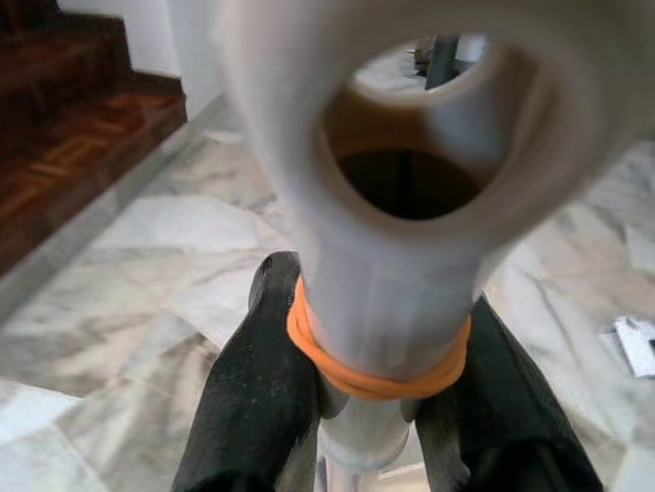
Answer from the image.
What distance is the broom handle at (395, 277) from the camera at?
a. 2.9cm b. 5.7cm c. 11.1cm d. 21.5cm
b
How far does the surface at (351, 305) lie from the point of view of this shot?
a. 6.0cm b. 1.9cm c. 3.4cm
a
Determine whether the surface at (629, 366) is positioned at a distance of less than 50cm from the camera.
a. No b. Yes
a
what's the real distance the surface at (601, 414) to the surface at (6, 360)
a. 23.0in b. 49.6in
b
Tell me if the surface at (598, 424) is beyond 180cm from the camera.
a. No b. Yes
a
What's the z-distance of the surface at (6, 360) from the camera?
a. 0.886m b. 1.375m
a
